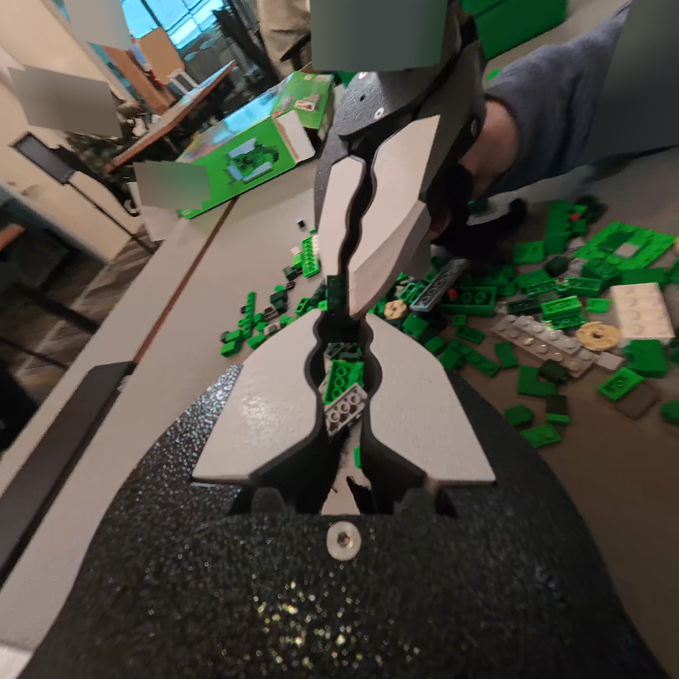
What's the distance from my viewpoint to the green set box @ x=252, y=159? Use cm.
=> Around 47.4cm.
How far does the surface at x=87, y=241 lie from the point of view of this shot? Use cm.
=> Around 330.4cm.
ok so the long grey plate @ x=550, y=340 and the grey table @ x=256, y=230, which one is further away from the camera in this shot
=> The grey table.
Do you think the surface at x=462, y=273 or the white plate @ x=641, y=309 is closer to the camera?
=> The white plate @ x=641, y=309.
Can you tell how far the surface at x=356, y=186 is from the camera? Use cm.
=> Around 14.8cm.
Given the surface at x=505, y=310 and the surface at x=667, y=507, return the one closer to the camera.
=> The surface at x=667, y=507.
